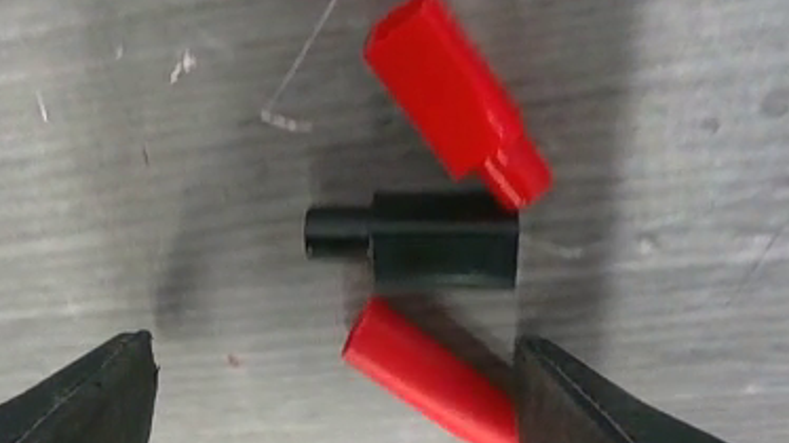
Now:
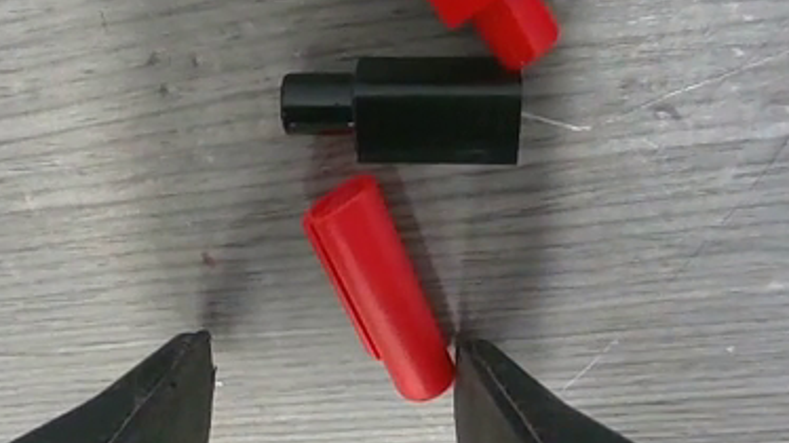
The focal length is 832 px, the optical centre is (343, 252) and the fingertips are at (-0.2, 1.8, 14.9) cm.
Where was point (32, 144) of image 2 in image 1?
[77, 258]
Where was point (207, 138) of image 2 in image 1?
[236, 258]
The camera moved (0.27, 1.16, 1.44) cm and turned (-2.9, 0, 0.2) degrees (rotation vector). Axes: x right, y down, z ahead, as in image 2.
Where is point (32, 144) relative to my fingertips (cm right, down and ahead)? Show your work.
In image 1: (77, 258)
Lens distortion: small
Without the rotation = (77, 258) rotated by (2.9, 0, -0.2) degrees = (77, 217)
Shift in y = 217 - 144 = 73 px
Pixels from centre = 217 - 252 = -35 px
Depth = (focal length * move down - pixels from centre * move ahead) / shift = (832 * 1.16 - (-35) * 1.44) / 73 = (965.12 - (-50.4)) / 73 = 1015.52 / 73 = 13.9 cm
Right of the camera = (x - centre x) * depth / focal length = (32 - 343) * 13.9 / 832 = -5.2 cm
Down from the camera = (y - centre y) * depth / focal length = (144 - 252) * 13.9 / 832 = -1.8 cm
From the fingertips = (right, down, depth) - fingertips = (-5.2, -1.8, 13.9) - (-0.2, 1.8, 14.9) = (-5.0, -3.6, -1.0) cm
Would closing now pinch that exact spot? no
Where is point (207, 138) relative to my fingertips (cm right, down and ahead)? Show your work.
In image 1: (236, 258)
Lens distortion: small
Without the rotation = (236, 258) rotated by (2.9, 0, -0.2) degrees = (236, 216)
Shift in y = 216 - 138 = 78 px
Pixels from centre = 216 - 252 = -36 px
Depth = (focal length * move down - pixels from centre * move ahead) / shift = (832 * 1.16 - (-36) * 1.44) / 78 = (965.12 - (-51.84)) / 78 = 1016.96 / 78 = 13.0 cm
Right of the camera = (x - centre x) * depth / focal length = (207 - 343) * 13.0 / 832 = -2.1 cm
Down from the camera = (y - centre y) * depth / focal length = (138 - 252) * 13.0 / 832 = -1.8 cm
From the fingertips = (right, down, depth) - fingertips = (-2.1, -1.8, 13.0) - (-0.2, 1.8, 14.9) = (-1.9, -3.6, -1.9) cm
Would closing now pinch that exact spot? no
